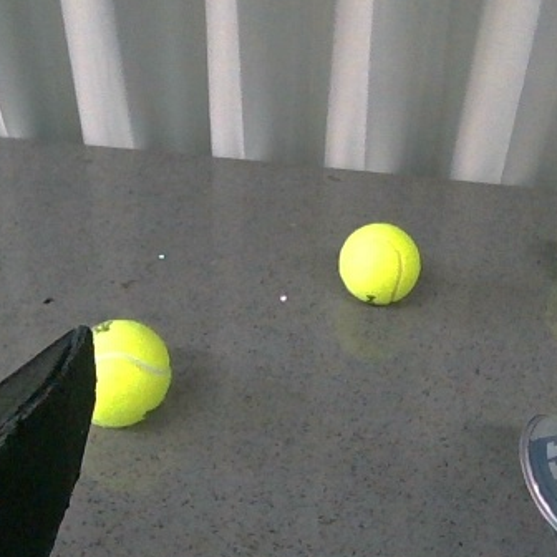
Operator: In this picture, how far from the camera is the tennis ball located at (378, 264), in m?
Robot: The depth is 0.525 m.
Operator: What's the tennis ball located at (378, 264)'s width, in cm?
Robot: Probably around 6.6 cm.
